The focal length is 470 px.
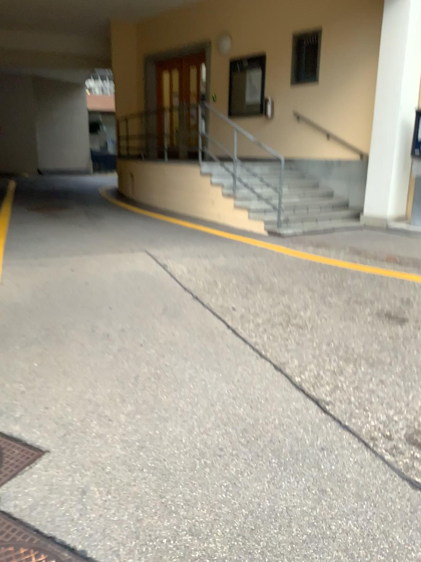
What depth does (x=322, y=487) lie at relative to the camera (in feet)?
6.32

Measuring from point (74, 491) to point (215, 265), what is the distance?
3168 mm

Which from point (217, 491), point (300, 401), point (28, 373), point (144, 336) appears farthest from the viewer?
point (144, 336)

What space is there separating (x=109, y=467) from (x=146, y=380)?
2.44 ft

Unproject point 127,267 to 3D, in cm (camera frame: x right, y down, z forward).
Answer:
(-82, -7, 467)

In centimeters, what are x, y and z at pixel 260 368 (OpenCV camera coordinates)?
(32, 58, 288)

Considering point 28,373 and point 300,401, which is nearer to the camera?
point 300,401

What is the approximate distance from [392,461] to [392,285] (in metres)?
2.76

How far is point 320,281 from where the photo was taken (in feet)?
15.1

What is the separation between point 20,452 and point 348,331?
7.68ft

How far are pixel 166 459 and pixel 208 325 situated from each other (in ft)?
4.90

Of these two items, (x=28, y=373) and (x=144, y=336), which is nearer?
(x=28, y=373)

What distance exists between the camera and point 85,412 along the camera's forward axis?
240cm

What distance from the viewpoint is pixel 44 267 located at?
4605mm

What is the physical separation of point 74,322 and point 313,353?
5.74 feet

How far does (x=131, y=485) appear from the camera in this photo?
1920mm

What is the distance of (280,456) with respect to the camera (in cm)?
212

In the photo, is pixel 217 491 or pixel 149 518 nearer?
pixel 149 518

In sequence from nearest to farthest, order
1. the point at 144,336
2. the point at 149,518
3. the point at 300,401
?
1. the point at 149,518
2. the point at 300,401
3. the point at 144,336

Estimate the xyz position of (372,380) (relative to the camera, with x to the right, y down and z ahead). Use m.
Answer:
(0.97, 0.62, 2.78)

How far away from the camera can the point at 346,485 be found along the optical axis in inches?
76.3

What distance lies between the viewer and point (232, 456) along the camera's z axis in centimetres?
211

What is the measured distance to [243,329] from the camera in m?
3.44
